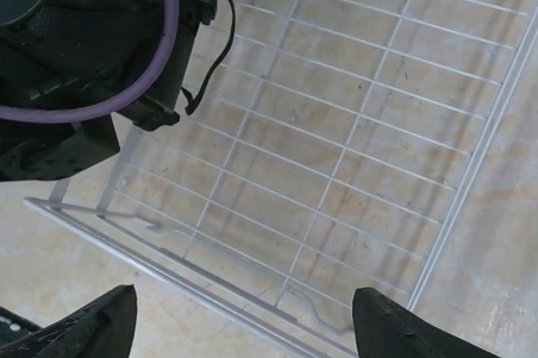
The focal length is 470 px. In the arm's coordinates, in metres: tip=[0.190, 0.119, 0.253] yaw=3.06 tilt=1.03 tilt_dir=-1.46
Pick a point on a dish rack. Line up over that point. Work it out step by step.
Dish rack: pixel (316, 182)
Spot straight below the gripper: (335, 284)
Gap right in the picture: about -0.015 m
Gap up in the picture: about 0.085 m
Picture right, in the arm's axes = (cos(yaw), sin(yaw)) = (cos(3.06), sin(3.06)) = (-0.997, 0.082)
Picture up, in the arm's axes = (-sin(yaw), cos(yaw)) = (-0.082, -0.997)
Move = gap right * picture right + gap up * picture up = -0.015 * (-0.997, 0.082) + 0.085 * (-0.082, -0.997) = (0.008, -0.086) m
Goal = tip + move = (0.190, 0.119) + (0.008, -0.086) = (0.198, 0.033) m
Distance to move = sqrt(0.008^2 + (-0.086)^2) = 0.086 m
Lined up to begin with (within 0.02 m)? 0.086 >= 0.02, so no
